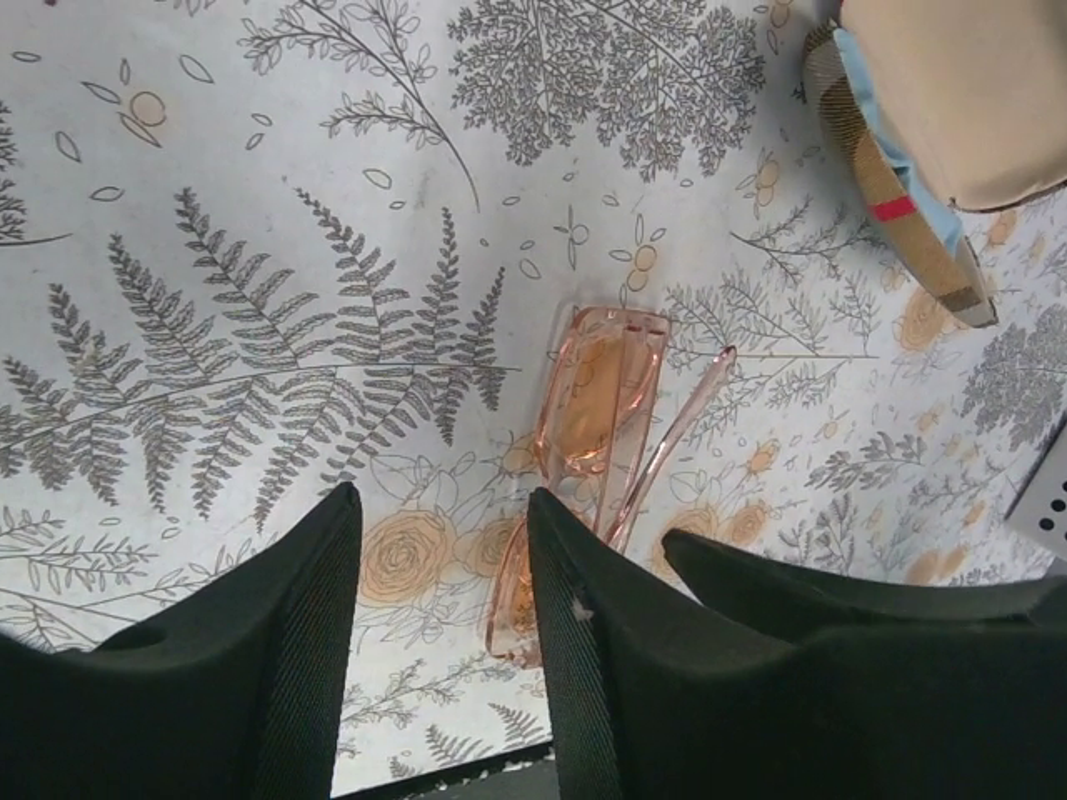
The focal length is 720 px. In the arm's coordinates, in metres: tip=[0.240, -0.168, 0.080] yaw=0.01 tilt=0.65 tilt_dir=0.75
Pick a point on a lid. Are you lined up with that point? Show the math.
Lid: at (991, 70)
Where the gripper would land if it went straight down: (321, 372)
Error right in the picture ~ 0.260 m
Error up in the picture ~ 0.081 m
Picture right, in the arm's axes = (cos(yaw), sin(yaw)) = (cos(0.01), sin(0.01)) = (1.000, 0.010)
Picture up, in the arm's axes = (-sin(yaw), cos(yaw)) = (-0.010, 1.000)
Move = error right * picture right + error up * picture up = 0.260 * (1.000, 0.010) + 0.081 * (-0.010, 1.000) = (0.259, 0.084) m
Target = tip + move = (0.240, -0.168) + (0.259, 0.084) = (0.499, -0.084) m
Length of the move = sqrt(0.259**2 + 0.084**2) = 0.272 m
Lined up (within 0.02 m)? 0.272 >= 0.02, so no
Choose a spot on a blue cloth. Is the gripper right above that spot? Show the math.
Blue cloth: at (917, 192)
Where the gripper would land if it went straight down: (321, 372)
Error right in the picture ~ 0.188 m
Error up in the picture ~ 0.045 m
Picture right, in the arm's axes = (cos(yaw), sin(yaw)) = (cos(0.01), sin(0.01)) = (1.000, 0.010)
Picture up, in the arm's axes = (-sin(yaw), cos(yaw)) = (-0.010, 1.000)
Move = error right * picture right + error up * picture up = 0.188 * (1.000, 0.010) + 0.045 * (-0.010, 1.000) = (0.188, 0.047) m
Target = tip + move = (0.240, -0.168) + (0.188, 0.047) = (0.428, -0.121) m
Length of the move = sqrt(0.188**2 + 0.047**2) = 0.194 m
Lined up (within 0.02 m)? 0.194 >= 0.02, so no
